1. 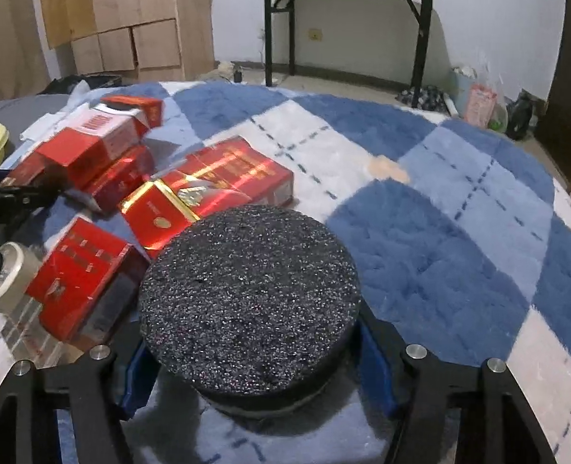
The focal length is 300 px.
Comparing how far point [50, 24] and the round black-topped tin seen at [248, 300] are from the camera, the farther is point [50, 24].
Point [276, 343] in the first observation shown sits 79 mm from the camera.
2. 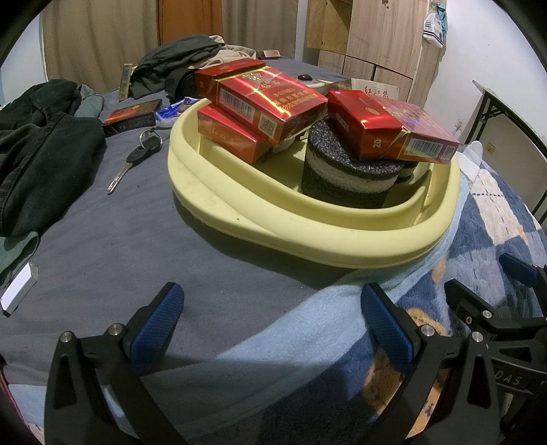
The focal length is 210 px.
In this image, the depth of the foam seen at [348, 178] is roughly 103 mm.
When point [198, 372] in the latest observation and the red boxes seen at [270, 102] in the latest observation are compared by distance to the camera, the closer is point [198, 372] in the latest observation.
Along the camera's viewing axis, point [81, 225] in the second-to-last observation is 124 mm out.
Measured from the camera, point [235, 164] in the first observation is 168 mm away.
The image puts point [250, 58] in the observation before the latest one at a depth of 1720 mm.
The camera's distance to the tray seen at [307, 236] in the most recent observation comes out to 84 mm.
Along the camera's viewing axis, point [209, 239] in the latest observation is 123 mm out.
